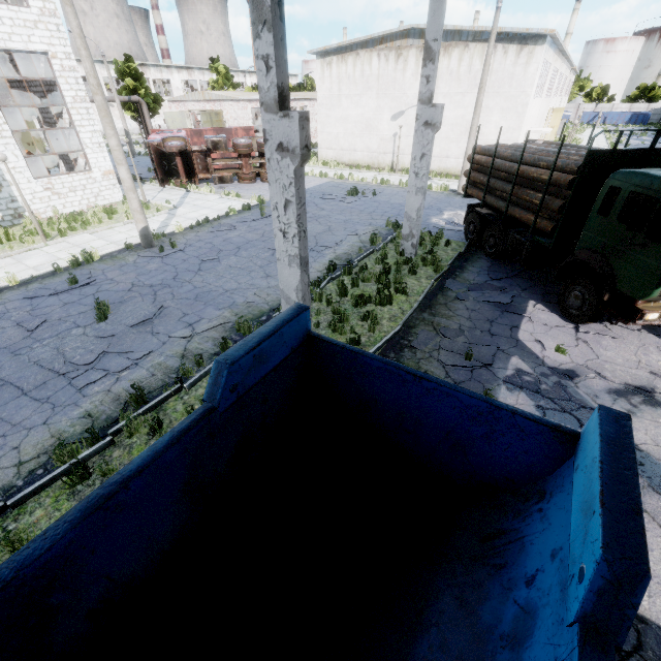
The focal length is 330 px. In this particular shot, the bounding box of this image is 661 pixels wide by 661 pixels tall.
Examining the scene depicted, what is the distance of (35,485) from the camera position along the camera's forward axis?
514 cm

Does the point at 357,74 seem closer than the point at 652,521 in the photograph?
No

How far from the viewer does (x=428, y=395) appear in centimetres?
301

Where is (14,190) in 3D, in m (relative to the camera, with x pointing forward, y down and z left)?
(16.12, -6.83, 15.39)

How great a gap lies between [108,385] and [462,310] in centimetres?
909

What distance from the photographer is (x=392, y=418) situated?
343 cm

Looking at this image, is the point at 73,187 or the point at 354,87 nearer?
the point at 73,187

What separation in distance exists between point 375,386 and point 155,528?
2.15 m

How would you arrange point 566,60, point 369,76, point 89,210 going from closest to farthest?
point 89,210
point 369,76
point 566,60

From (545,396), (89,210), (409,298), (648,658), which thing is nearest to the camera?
(648,658)

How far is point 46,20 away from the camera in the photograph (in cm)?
1528

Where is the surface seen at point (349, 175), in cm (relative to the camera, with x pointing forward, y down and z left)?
(2453, -1154, -142)

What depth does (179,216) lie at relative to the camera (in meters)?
17.4

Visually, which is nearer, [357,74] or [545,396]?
[545,396]

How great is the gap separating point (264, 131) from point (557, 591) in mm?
6449

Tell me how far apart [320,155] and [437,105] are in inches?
908

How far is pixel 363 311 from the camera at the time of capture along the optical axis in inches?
375

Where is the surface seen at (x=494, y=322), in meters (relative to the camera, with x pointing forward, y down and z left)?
(9.00, -0.21, -4.46)

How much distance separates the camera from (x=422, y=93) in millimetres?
9930

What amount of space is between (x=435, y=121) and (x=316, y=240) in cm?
622

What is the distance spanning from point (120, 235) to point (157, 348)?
32.2ft

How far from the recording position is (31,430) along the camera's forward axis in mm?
6184

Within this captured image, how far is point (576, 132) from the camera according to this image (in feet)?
168
